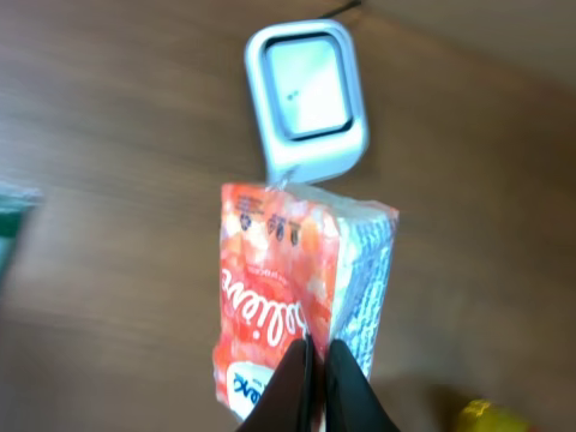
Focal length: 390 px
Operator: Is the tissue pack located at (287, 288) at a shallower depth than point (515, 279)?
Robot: yes
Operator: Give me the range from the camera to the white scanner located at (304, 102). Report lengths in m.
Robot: approximately 0.319 m
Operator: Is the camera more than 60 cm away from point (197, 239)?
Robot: no
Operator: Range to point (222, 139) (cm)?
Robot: approximately 37.4 cm
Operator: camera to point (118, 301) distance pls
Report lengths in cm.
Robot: approximately 33.3 cm
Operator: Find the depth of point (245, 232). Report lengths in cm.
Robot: approximately 11.3 cm
